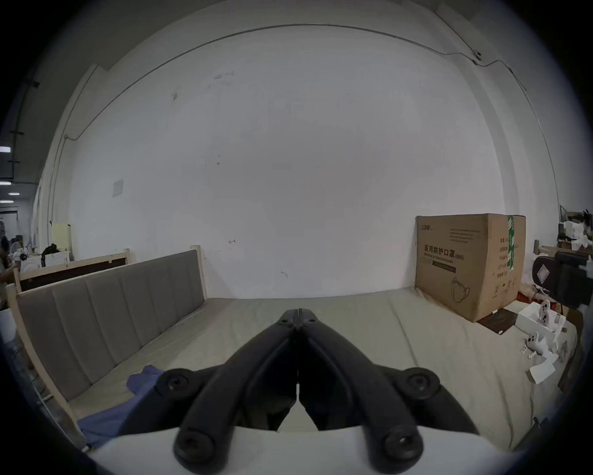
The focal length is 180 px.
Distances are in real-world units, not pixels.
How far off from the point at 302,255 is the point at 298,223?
0.200m

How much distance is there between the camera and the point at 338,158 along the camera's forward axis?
1.029m

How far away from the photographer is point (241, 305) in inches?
39.19

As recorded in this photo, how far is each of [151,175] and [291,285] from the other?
1465mm

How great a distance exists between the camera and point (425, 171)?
99.5 centimetres

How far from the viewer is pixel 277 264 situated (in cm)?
109.6

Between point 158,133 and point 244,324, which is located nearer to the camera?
point 244,324

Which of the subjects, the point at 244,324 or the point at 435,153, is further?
the point at 435,153

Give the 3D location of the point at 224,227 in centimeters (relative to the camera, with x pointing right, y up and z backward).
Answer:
(-47.8, 7.2, -109.5)

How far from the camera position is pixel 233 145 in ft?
3.450

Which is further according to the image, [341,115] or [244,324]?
[341,115]

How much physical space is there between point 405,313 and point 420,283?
414 millimetres

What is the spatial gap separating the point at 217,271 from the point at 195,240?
273 millimetres

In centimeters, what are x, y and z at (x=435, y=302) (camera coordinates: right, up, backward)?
(78.8, -36.4, -75.5)

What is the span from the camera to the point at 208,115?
1.039 meters

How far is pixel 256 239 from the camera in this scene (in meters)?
1.091

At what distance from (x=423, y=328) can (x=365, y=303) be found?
37.7 cm

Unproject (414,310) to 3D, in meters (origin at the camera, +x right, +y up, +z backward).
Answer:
(0.607, -0.374, -0.729)

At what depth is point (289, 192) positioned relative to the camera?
106.0 cm

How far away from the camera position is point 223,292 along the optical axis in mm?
1127

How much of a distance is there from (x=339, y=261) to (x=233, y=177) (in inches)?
34.28
